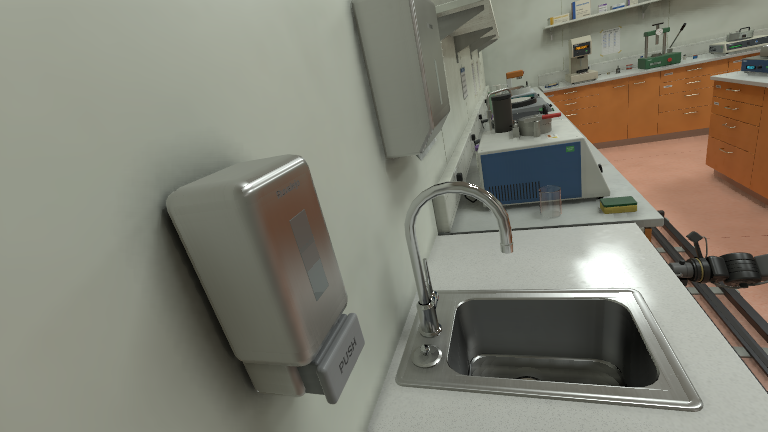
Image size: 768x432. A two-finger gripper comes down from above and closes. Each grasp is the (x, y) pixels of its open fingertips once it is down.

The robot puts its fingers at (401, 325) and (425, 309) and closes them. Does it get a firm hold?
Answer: No

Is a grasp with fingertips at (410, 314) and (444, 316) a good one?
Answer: Yes

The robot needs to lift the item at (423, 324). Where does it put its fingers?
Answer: [[411, 320], [444, 313]]

